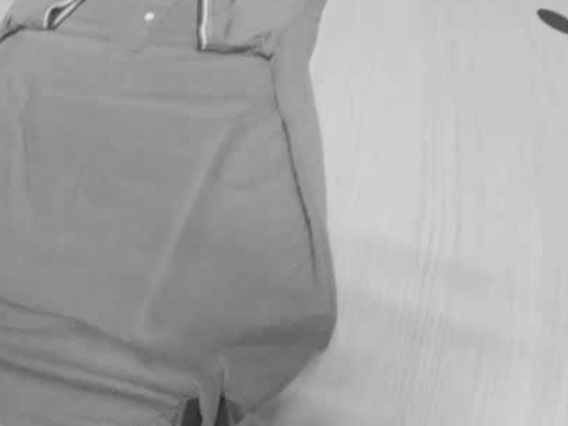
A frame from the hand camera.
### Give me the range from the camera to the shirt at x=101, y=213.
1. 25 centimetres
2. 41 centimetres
1. 25 centimetres

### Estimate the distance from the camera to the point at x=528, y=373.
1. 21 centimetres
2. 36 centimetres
1. 21 centimetres

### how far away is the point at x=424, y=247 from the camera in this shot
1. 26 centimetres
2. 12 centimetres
1. 26 centimetres

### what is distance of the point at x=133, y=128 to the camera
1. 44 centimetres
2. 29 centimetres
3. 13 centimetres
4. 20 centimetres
2. 29 centimetres

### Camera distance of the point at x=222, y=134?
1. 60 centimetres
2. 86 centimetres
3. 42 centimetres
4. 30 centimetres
4. 30 centimetres

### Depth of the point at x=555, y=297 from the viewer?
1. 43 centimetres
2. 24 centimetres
2. 24 centimetres

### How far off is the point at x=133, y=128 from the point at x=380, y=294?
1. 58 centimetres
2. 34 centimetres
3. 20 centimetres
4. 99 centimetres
3. 20 centimetres

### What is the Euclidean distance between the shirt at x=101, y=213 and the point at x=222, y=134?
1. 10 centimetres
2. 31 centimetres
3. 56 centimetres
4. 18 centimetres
1. 10 centimetres

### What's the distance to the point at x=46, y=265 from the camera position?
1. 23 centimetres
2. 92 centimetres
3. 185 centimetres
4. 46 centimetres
1. 23 centimetres

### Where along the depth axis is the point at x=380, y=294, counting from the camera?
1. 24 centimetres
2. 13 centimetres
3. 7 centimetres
1. 24 centimetres

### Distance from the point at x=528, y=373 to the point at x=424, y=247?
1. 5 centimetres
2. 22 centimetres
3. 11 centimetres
3. 11 centimetres

